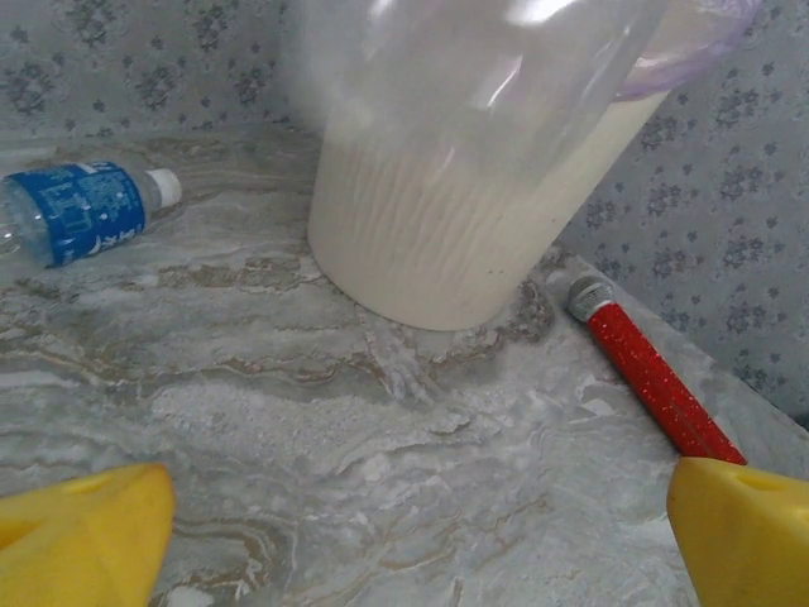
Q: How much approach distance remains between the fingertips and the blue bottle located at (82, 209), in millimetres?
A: about 261 millimetres
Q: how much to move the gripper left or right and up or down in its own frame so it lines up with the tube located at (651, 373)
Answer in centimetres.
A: right: 22.4 centimetres, down: 19.0 centimetres
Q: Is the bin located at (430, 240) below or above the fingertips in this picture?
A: above
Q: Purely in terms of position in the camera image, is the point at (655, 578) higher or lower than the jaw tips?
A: lower
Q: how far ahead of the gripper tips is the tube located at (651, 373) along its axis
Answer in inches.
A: about 13.0 inches
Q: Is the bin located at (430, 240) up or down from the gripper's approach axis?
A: down
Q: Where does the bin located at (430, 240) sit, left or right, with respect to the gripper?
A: right
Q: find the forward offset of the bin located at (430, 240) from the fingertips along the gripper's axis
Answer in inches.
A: about 11.5 inches
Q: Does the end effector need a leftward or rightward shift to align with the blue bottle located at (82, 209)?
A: left
